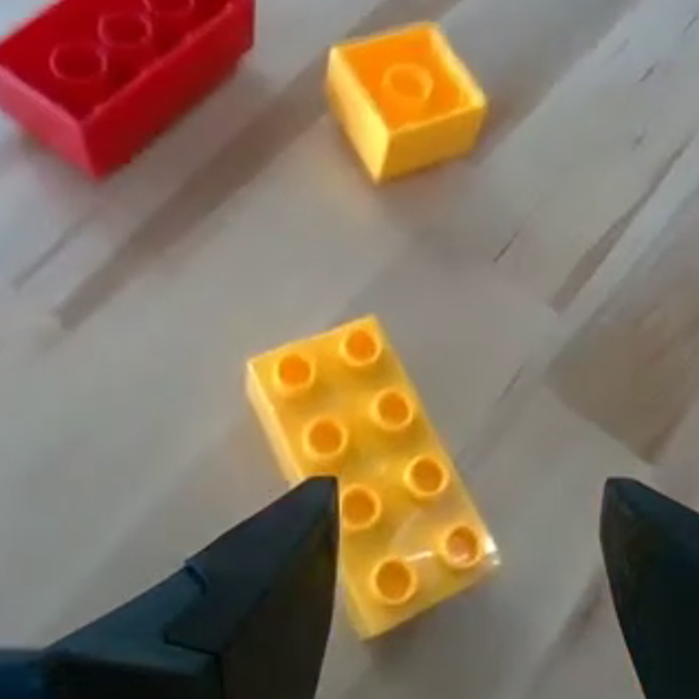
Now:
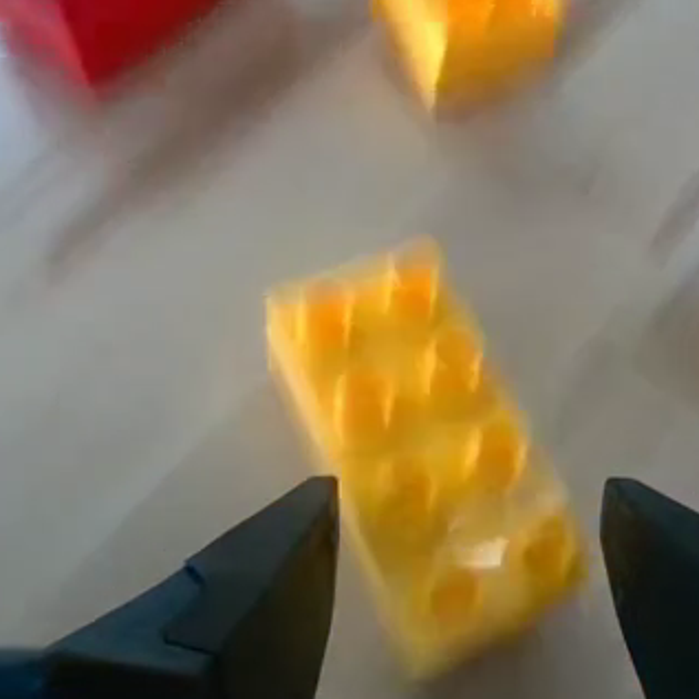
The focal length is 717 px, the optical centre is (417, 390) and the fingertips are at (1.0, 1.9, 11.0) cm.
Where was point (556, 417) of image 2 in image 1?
[476, 442]
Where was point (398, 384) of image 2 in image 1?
[352, 424]
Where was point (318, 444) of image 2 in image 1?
[288, 469]
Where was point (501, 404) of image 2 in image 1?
[431, 438]
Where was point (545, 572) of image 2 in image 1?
[464, 562]
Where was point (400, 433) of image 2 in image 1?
[354, 460]
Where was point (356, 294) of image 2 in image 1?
[318, 355]
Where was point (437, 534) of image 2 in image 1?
[379, 536]
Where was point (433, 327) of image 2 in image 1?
[378, 380]
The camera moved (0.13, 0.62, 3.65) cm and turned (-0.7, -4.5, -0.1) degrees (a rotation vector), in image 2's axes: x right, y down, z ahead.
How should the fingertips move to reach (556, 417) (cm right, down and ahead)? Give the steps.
In image 1: (476, 442)
Lens distortion: small
With the camera's turn undone = (476, 442) rotated by (0.7, 4.5, 0.1) degrees = (533, 434)
Disparity in x = 533 - 556 = -23 px
Pixels from centre = 533 - 417 = 116 px
Depth = (focal length * move right - pixels from centre * move ahead) / disparity = (717 * 0.13 - 116 * 3.65) / (-23) = (93.21 - 423.4) / (-23) = -330.19 / (-23) = 14.4 cm
Right of the camera = (x - centre x) * depth / focal length = (556 - 417) * 14.4 / 717 = 2.8 cm
Down from the camera = (y - centre y) * depth / focal length = (417 - 390) * 14.4 / 717 = 0.5 cm
From the fingertips = (right, down, depth) - fingertips = (2.8, 0.5, 14.4) - (1.0, 1.9, 11.0) = (1.8, -1.4, 3.4) cm
Between the fingers? no
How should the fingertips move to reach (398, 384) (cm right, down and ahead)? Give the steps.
In image 1: (352, 424)
Lens distortion: small
With the camera's turn undone = (352, 424) rotated by (0.7, 4.5, 0.1) degrees = (408, 415)
Disparity in y = 415 - 384 = 31 px
Pixels from centre = 415 - 390 = 25 px
Depth = (focal length * move down - pixels from centre * move ahead) / disparity = (717 * 0.62 - 25 * 3.65) / 31 = (444.54 - 91.25) / 31 = 353.29 / 31 = 11.4 cm
Right of the camera = (x - centre x) * depth / focal length = (398 - 417) * 11.4 / 717 = -0.3 cm
Down from the camera = (y - centre y) * depth / focal length = (384 - 390) * 11.4 / 717 = -0.1 cm
From the fingertips = (right, down, depth) - fingertips = (-0.3, -0.1, 11.4) - (1.0, 1.9, 11.0) = (-1.3, -2.0, 0.4) cm
Between the fingers? maybe
